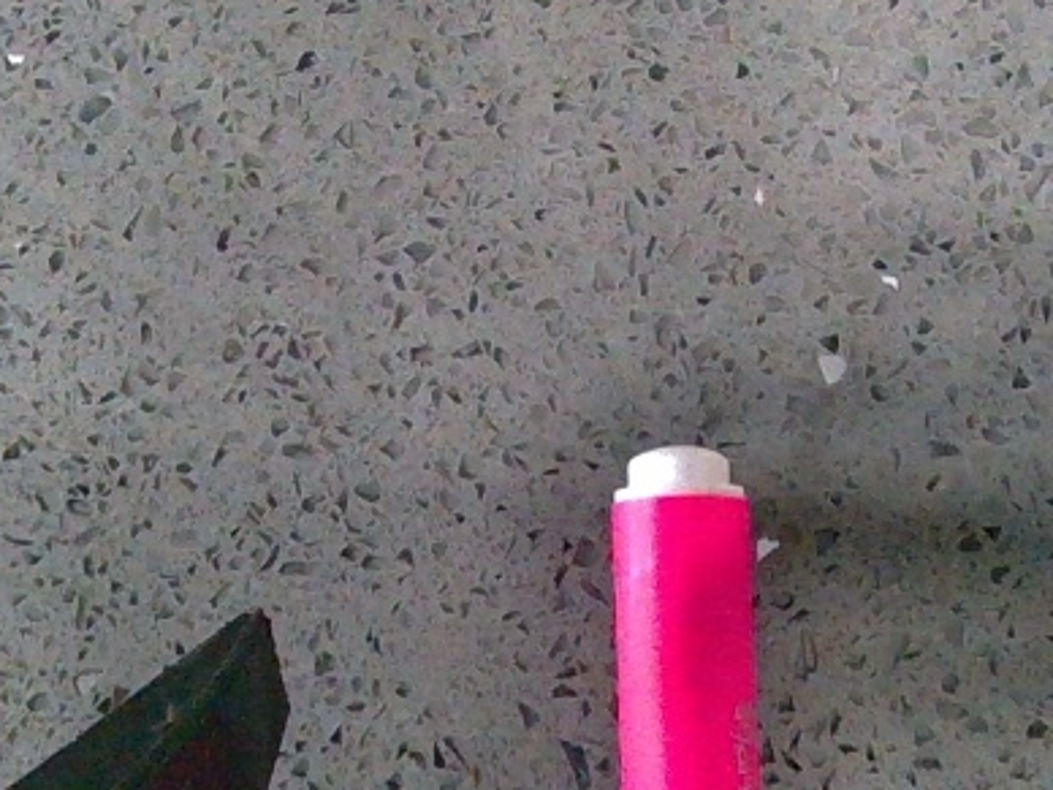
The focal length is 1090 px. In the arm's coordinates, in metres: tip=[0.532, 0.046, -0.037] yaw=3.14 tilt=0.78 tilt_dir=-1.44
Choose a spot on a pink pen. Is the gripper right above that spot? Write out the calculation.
Pink pen: pixel (682, 517)
Spot straight below the gripper: (711, 653)
Offset right in the picture ≈ -0.003 m
Offset up in the picture ≈ 0.014 m
Picture right, in the arm's axes = (cos(yaw), sin(yaw)) = (cos(3.14), sin(3.14)) = (-1.000, 0.002)
Picture up, in the arm's axes = (-sin(yaw), cos(yaw)) = (-0.002, -1.000)
Move = offset right × picture right + offset up × picture up = -0.003 × (-1.000, 0.002) + 0.014 × (-0.002, -1.000) = (0.003, -0.014) m
Goal = tip + move = (0.532, 0.046) + (0.003, -0.014) = (0.535, 0.032) m
Length of the move = √(0.003² + (-0.014)²) = 0.014 m
Lined up (within 0.02 m)? 0.014 < 0.02, so yes
